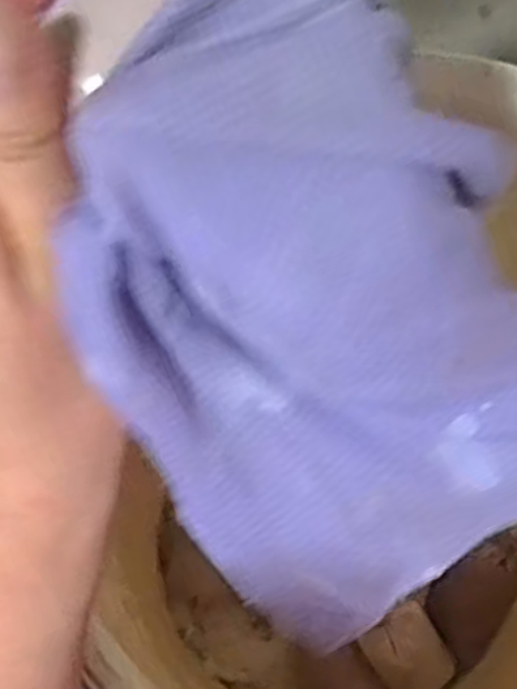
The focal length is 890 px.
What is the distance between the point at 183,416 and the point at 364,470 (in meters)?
0.052

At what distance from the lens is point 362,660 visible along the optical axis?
0.587 metres

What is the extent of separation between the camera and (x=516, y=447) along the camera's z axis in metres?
0.226

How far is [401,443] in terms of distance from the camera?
233mm

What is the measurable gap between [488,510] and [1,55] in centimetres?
15.7

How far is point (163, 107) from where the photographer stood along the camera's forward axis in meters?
0.178

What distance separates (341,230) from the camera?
0.193m

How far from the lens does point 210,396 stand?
226mm

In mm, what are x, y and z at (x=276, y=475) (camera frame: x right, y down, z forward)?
(5, 35, 231)

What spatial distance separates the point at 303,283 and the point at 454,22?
2.294 feet

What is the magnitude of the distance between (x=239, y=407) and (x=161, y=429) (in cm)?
2.3

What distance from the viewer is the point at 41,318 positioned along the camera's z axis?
0.194 meters

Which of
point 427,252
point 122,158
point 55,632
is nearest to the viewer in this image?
point 122,158

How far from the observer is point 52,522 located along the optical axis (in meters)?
0.219

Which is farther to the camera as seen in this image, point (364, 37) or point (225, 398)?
point (225, 398)

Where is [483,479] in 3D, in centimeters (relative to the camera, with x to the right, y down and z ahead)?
(5.9, 3.6, 23.0)

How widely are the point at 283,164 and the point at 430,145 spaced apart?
35 millimetres

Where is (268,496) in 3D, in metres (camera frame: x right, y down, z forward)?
(0.003, 0.040, 0.231)

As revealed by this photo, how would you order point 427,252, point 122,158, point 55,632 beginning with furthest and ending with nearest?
point 55,632 → point 427,252 → point 122,158

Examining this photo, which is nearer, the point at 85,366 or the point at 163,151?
the point at 163,151

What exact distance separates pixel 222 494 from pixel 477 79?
9.04 inches

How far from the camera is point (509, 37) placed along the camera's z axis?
32.45 inches

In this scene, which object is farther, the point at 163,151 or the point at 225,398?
the point at 225,398
